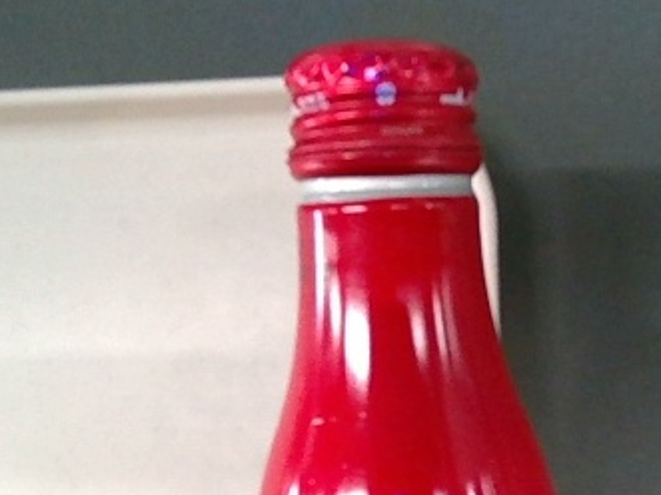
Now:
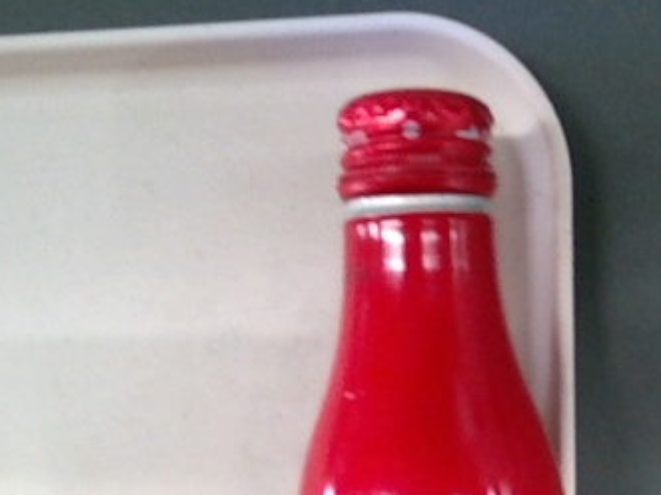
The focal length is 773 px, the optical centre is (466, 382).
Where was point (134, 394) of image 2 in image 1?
[110, 410]
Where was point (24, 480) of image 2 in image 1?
[9, 488]
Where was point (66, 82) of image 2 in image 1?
[49, 131]
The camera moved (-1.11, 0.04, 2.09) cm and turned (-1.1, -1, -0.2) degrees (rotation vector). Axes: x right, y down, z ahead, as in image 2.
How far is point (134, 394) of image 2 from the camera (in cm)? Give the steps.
Match in image 1: (110, 410)
Lens distortion: small
Without the rotation = (110, 410) rotated by (1.1, 1, 0.2) degrees = (126, 394)
Shift in x = 126 - 134 = -8 px, too small to triangulate
Estimated depth: about 18.1 cm
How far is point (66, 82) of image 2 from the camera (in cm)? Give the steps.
Match in image 1: (49, 131)
Lens distortion: small
Without the rotation = (49, 131) rotated by (1.1, 1, 0.2) degrees = (65, 115)
Shift in y = 115 - 82 = 33 px
Pixels from centre = 115 - 382 = -267 px
Depth = (focal length * move down - pixels from centre * move ahead) / shift = (773 * 0.04 - (-267) * 2.09) / 33 = (30.92 - (-558.03)) / 33 = 588.95 / 33 = 17.8 cm
